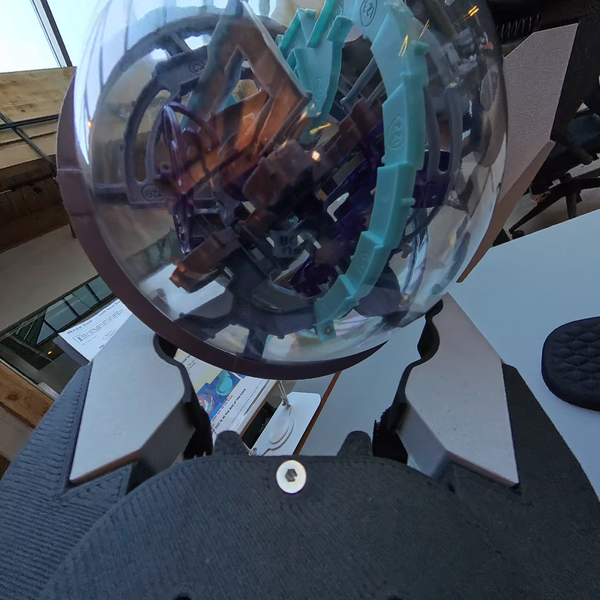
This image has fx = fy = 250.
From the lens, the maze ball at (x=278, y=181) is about 8 centimeters away.
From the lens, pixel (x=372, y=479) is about 5 centimeters away.
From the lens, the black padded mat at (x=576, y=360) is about 30 centimeters away.
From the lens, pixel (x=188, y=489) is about 5 centimeters away.
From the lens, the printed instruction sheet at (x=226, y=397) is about 51 centimeters away.
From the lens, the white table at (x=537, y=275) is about 45 centimeters away.
